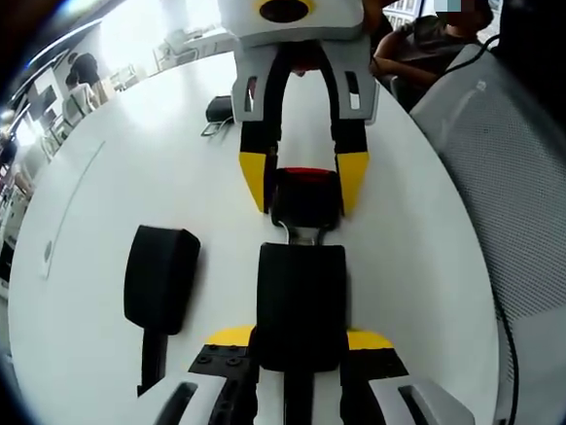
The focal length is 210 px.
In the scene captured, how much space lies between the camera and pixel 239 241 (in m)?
0.153

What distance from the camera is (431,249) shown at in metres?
0.138

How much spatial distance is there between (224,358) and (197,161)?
19.1 centimetres

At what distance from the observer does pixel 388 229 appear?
151mm

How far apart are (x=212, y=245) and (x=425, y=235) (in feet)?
0.579

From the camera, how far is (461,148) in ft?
0.580

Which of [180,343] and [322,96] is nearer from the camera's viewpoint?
[180,343]

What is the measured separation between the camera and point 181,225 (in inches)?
6.49

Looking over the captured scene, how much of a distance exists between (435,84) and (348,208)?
274 mm

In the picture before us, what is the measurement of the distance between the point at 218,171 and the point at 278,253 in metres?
0.122

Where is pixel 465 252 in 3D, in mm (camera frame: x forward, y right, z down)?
(132, 167, 33)

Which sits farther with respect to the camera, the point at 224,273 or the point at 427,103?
the point at 427,103

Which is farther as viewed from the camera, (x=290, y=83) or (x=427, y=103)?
(x=290, y=83)

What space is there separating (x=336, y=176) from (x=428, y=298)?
0.382 feet

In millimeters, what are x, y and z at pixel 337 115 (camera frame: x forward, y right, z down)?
(123, 35, -65)

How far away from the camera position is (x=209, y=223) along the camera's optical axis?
16.4 cm

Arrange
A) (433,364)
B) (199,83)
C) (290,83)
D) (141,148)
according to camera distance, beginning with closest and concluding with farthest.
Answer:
(433,364) → (141,148) → (290,83) → (199,83)

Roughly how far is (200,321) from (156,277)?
1.72 inches

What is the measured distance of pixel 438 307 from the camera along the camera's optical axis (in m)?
0.112

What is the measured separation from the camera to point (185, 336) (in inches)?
4.57

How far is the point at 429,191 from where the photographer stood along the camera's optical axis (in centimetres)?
16.9

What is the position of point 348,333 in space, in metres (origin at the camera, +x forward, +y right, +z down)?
(0.087, 0.032, 0.060)

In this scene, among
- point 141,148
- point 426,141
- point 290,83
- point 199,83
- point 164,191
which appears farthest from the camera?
point 199,83
